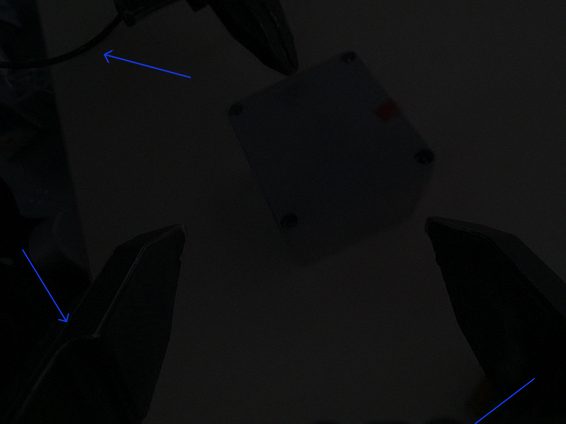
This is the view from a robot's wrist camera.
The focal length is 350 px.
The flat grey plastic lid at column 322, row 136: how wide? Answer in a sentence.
The estimated width of the flat grey plastic lid at column 322, row 136 is 7.2 centimetres.
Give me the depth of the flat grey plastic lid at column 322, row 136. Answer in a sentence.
From the lens, the flat grey plastic lid at column 322, row 136 is about 15.4 centimetres away.
